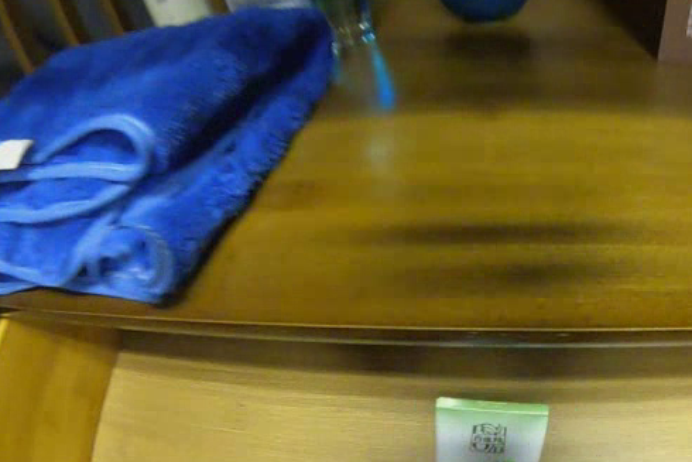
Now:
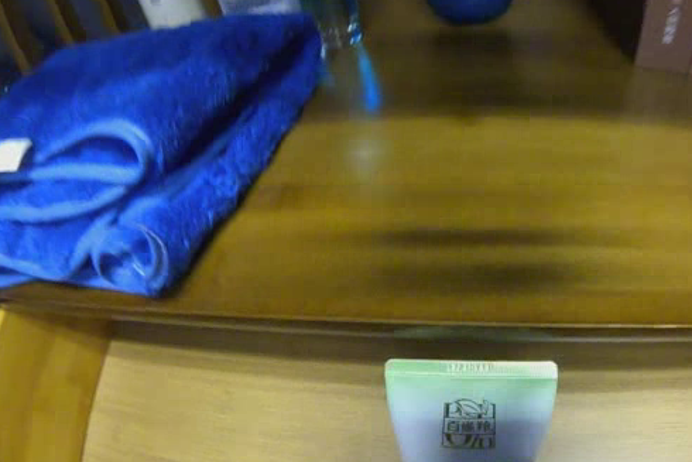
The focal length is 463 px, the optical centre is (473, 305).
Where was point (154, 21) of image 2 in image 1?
[160, 20]
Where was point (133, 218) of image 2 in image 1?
[135, 218]
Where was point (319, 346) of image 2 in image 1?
[336, 356]
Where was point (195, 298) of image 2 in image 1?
[202, 305]
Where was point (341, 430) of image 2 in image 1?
[360, 444]
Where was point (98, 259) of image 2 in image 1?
[96, 262]
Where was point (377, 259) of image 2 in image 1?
[398, 259]
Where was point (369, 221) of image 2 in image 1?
[387, 219]
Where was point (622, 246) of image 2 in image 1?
[660, 243]
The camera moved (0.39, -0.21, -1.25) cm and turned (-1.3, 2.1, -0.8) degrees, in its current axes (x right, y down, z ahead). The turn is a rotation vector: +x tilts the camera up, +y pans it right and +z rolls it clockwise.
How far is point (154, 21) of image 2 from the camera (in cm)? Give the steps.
In image 1: (160, 20)
Lens distortion: too large to triangulate
Depth ≈ 19.8 cm
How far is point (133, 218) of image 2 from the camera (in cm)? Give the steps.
In image 1: (135, 218)
Lens distortion: too large to triangulate
Depth ≈ 13.5 cm
